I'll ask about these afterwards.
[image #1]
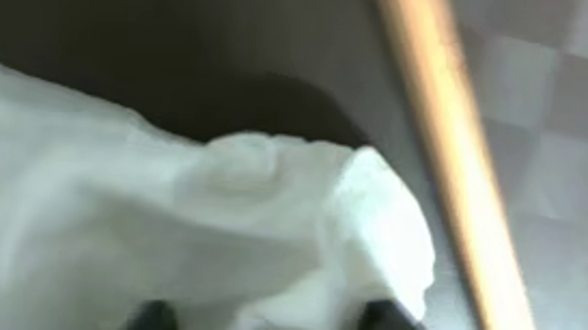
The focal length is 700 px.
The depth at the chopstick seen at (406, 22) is 10 centimetres.
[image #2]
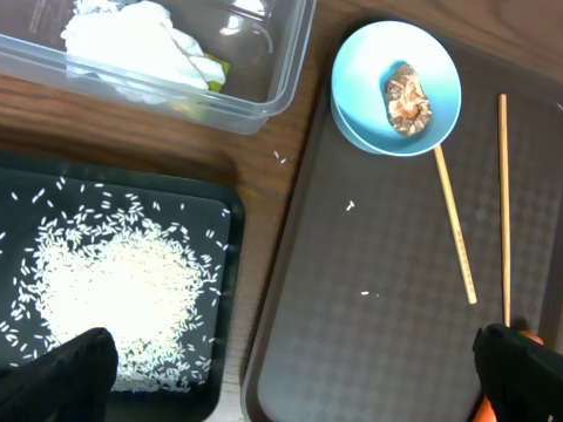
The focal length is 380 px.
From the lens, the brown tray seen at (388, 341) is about 35 centimetres away.
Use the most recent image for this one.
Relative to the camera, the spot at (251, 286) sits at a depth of 34 centimetres.
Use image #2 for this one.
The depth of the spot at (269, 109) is 26 centimetres.
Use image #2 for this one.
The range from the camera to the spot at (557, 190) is 40 centimetres.
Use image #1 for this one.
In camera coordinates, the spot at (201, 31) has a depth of 10 centimetres.
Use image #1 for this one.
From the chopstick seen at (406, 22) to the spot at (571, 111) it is 3 centimetres.
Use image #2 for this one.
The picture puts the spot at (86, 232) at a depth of 32 centimetres.
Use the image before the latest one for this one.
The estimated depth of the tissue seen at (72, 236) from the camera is 10 centimetres.
